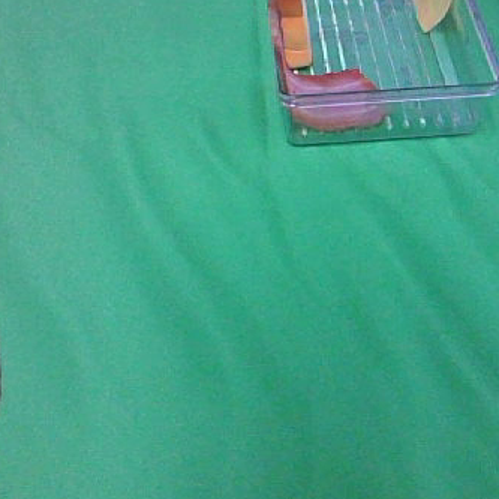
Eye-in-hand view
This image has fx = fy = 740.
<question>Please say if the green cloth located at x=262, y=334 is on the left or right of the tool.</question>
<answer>left</answer>
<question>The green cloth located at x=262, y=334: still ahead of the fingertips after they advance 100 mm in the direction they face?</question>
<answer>yes</answer>
